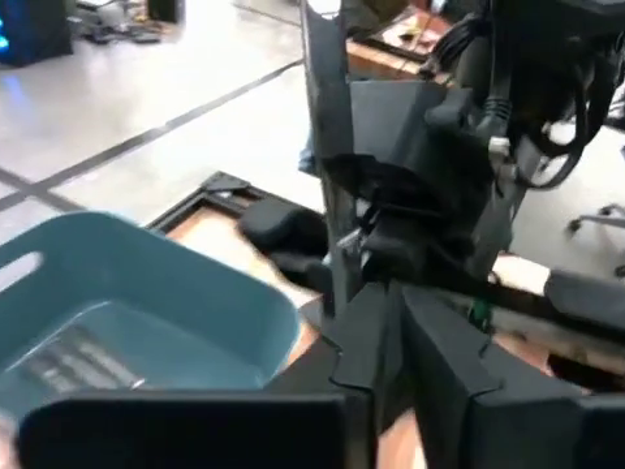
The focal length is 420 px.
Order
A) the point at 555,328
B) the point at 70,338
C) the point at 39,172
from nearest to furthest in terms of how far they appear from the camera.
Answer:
the point at 555,328 → the point at 70,338 → the point at 39,172

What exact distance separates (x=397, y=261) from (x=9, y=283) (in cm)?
40.2

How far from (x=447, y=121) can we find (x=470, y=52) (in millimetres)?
59

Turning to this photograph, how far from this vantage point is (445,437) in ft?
0.23

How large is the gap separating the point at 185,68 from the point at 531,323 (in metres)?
3.62

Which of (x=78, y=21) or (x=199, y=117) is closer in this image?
(x=199, y=117)

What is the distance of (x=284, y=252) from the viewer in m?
0.21

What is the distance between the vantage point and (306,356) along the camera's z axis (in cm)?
6.9

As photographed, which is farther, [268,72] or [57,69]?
[268,72]

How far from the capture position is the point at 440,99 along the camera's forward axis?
0.15m

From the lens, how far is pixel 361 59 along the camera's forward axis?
1.46 meters

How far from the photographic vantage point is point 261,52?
3.89 meters

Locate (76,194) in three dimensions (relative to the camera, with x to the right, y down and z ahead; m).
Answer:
(-1.062, -0.179, 2.017)

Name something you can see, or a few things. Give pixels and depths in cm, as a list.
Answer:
- utensil (80, 361): 44.7 cm

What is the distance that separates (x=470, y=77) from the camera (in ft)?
0.58

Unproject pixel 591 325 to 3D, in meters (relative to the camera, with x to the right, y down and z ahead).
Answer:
(0.096, 0.031, 0.135)

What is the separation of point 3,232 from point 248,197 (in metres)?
1.54

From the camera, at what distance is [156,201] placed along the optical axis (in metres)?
2.06
